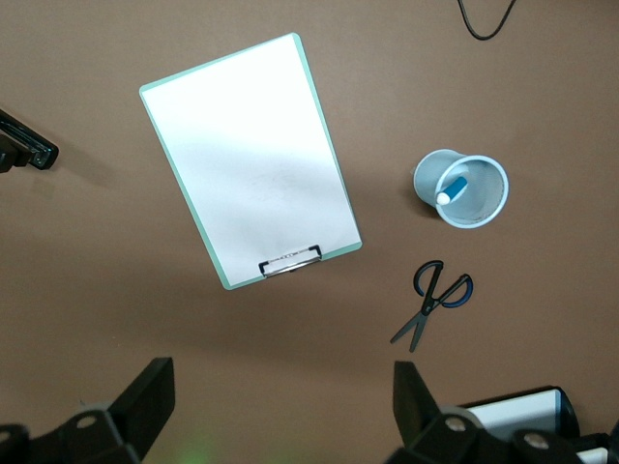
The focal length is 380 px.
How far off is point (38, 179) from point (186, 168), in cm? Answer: 20.9
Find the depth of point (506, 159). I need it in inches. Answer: 21.1
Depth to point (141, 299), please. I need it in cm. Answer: 57.9
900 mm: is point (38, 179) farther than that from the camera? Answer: no
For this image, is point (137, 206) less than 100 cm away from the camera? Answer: yes
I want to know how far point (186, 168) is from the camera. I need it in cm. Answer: 52.2
